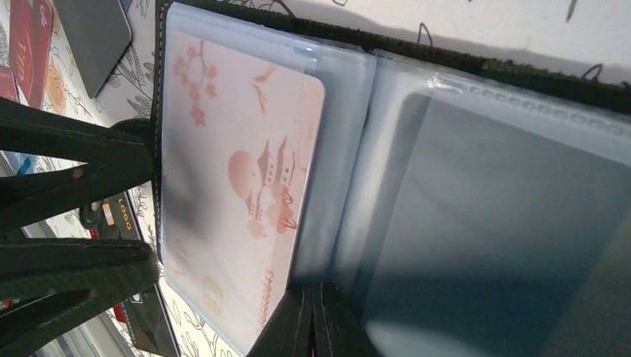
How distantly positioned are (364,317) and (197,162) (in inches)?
2.35

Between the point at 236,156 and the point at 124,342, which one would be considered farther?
the point at 124,342

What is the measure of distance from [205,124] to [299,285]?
0.05 m

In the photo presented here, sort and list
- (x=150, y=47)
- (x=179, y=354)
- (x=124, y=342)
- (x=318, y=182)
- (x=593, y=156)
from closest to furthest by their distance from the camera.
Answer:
(x=593, y=156) → (x=318, y=182) → (x=150, y=47) → (x=179, y=354) → (x=124, y=342)

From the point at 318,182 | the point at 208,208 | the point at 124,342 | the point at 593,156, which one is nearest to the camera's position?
the point at 593,156

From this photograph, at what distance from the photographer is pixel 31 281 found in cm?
7.8

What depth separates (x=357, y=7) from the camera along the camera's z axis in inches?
2.94

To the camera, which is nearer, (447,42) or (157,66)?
(447,42)

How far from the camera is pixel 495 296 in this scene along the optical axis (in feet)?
0.21

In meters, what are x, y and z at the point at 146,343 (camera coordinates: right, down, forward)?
(-0.089, 0.086, 0.189)

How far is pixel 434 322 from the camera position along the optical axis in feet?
0.24

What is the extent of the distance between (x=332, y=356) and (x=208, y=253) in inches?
2.38

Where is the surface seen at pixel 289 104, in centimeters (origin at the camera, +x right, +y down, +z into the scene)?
(-0.5, -1.5, 7.4)

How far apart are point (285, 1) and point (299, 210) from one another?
1.96 inches

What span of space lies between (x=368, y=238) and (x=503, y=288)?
0.03 m

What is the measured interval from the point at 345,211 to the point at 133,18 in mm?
110

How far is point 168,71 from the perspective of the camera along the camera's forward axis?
0.329 ft

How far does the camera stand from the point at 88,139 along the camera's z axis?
4.18 inches

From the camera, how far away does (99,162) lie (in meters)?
0.11

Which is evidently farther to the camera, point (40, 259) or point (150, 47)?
point (150, 47)

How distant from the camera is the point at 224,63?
0.277 ft

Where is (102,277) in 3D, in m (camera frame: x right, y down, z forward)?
(-0.053, 0.024, 0.089)

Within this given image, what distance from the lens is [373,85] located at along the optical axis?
0.228 ft
